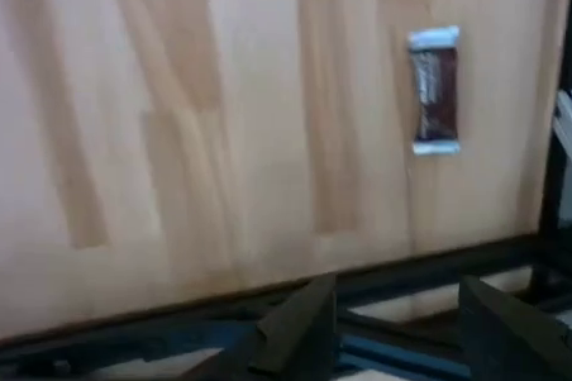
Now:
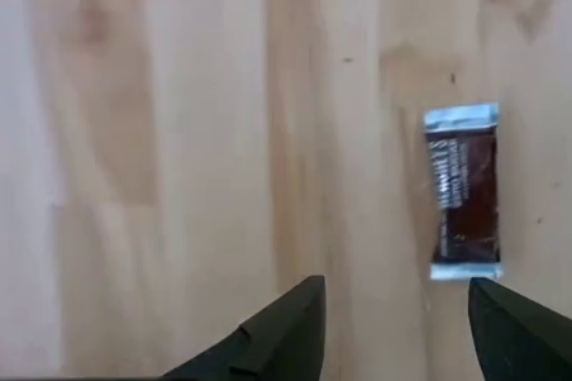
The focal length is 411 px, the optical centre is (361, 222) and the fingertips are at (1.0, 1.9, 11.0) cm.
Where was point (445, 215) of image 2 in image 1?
[424, 109]
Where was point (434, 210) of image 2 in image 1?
[415, 102]
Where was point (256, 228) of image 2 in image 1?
[294, 126]
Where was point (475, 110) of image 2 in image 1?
[442, 34]
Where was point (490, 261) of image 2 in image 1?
[452, 138]
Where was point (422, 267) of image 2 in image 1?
[406, 145]
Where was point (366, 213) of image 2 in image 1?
[369, 106]
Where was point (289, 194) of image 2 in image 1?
[317, 97]
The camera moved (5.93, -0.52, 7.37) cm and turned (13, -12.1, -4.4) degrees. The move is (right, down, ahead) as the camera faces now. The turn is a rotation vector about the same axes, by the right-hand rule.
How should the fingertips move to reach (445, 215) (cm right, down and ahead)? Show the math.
Match in image 1: (424, 109)
Lens distortion: small
With the camera's turn undone = (424, 109) rotated by (-13, 12.1, 4.4) degrees = (519, 210)
Disparity in x = 519 − 445 = 74 px
Pixels from centre = 519 − 361 = 158 px
Depth = (focal length × move right − pixels from centre × move ahead) / disparity = (411 × 5.93 − 158 × 7.37) / 74 = (2437.23 − 1164.46) / 74 = 1272.77 / 74 = 17.2 cm
Right of the camera = (x − centre x) × depth / focal length = (445 − 361) × 17.2 / 411 = 3.5 cm
Down from the camera = (y − centre y) × depth / focal length = (215 − 222) × 17.2 / 411 = -0.3 cm
From the fingertips = (right, down, depth) − fingertips = (3.5, -0.3, 17.2) − (1.0, 1.9, 11.0) = (2.5, -2.2, 6.2) cm
Is that point where the fingertips would close? no
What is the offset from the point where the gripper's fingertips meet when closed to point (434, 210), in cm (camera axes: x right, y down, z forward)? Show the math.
Match in image 1: (415, 102)
Lens distortion: small
With the camera's turn undone = (415, 102) rotated by (-13, 12.1, 4.4) degrees = (509, 203)
Disparity in x = 509 − 434 = 75 px
Pixels from centre = 509 − 361 = 148 px
Depth = (focal length × move right − pixels from centre × move ahead) / disparity = (411 × 5.93 − 148 × 7.37) / 75 = (2437.23 − 1090.76) / 75 = 1346.47 / 75 = 18.0 cm
Right of the camera = (x − centre x) × depth / focal length = (434 − 361) × 18.0 / 411 = 3.2 cm
Down from the camera = (y − centre y) × depth / focal length = (210 − 222) × 18.0 / 411 = -0.5 cm
From the fingertips = (right, down, depth) − fingertips = (3.2, -0.5, 18.0) − (1.0, 1.9, 11.0) = (2.2, -2.4, 7.0) cm
Is that point where the fingertips would close? no
